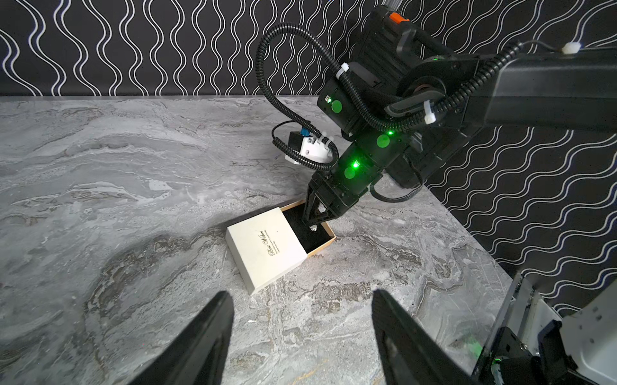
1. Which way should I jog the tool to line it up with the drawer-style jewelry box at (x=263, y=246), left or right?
Left.
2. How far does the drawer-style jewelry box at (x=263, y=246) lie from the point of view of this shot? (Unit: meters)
Approx. 0.319 meters.
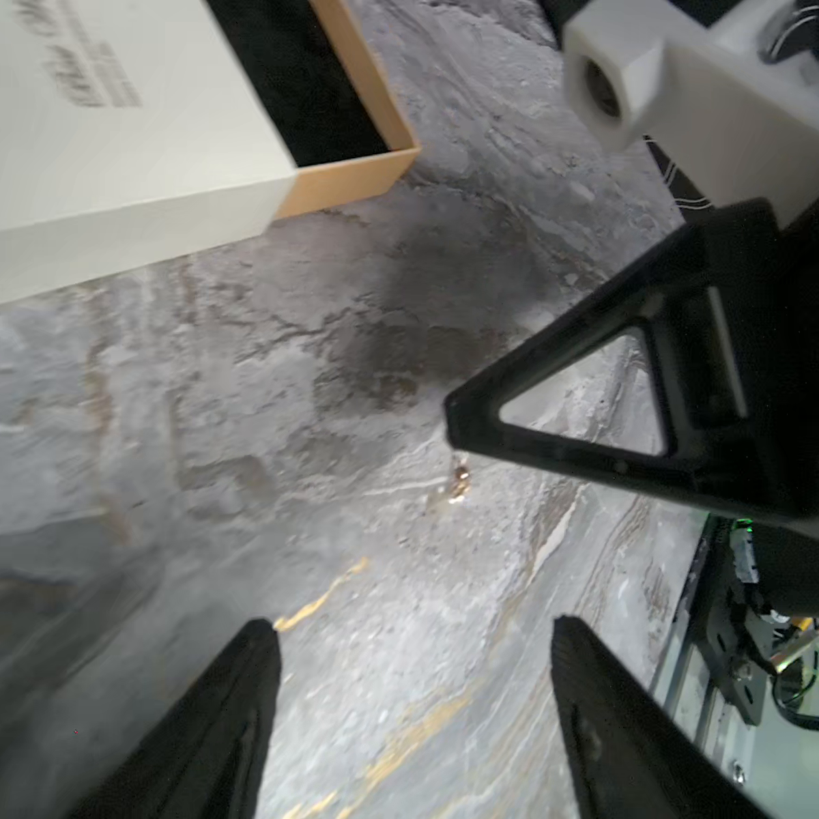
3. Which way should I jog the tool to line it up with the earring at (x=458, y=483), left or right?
Right.
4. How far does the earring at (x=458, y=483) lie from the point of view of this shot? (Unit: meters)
Approx. 0.199 meters.
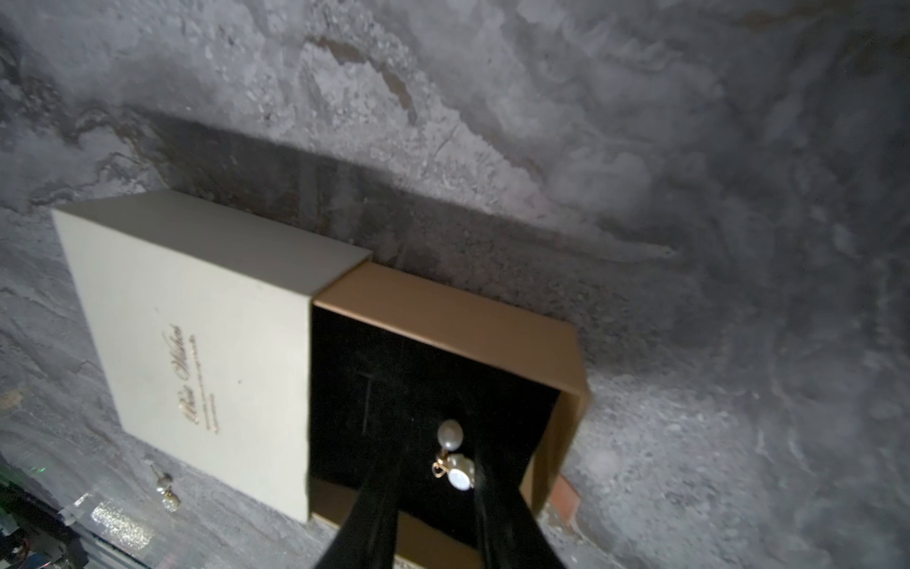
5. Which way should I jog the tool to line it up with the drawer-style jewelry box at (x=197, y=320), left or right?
Left.
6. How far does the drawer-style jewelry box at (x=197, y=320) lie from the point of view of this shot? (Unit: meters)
Approx. 0.096 meters.
